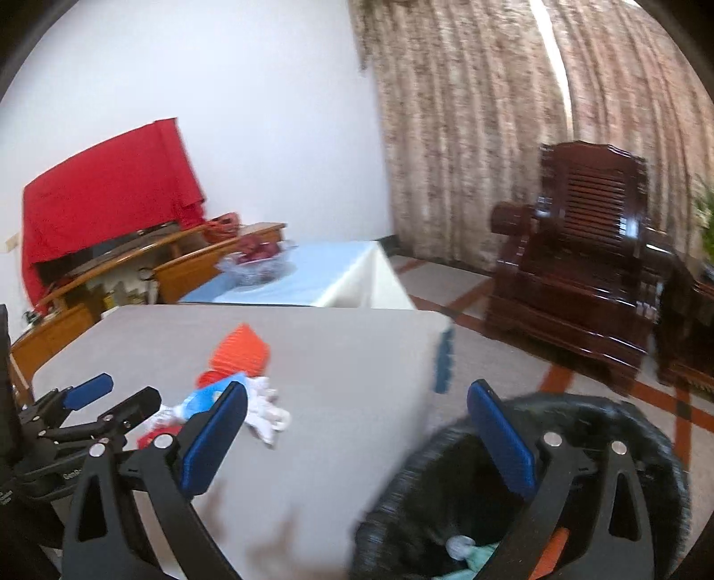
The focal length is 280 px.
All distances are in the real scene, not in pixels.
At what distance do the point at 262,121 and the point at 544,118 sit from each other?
77.21 inches

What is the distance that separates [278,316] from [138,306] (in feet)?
2.51

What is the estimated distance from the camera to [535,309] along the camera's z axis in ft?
3.15

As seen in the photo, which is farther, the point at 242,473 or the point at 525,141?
the point at 525,141

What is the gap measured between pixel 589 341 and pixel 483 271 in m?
1.27

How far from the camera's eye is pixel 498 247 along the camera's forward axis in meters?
1.81

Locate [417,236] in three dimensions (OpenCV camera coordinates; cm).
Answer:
(53.7, -62.0, 240.1)

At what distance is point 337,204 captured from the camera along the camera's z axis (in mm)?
2250

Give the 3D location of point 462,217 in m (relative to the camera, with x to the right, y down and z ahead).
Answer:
(0.825, -0.686, 1.968)

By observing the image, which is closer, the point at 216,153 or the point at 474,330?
the point at 474,330

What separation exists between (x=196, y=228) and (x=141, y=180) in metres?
0.45

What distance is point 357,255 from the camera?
93.6 centimetres

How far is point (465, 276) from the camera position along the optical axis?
1936 mm

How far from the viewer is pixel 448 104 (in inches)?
63.19

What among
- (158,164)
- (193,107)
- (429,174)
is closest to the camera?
(158,164)

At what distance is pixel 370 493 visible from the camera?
0.702ft

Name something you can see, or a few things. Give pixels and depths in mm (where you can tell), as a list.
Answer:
- black-lined trash bin (633,428)
- tissue (267,411): 289 mm
- dark wooden armchair (580,254): 1135 mm

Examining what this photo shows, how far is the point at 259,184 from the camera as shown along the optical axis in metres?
1.78
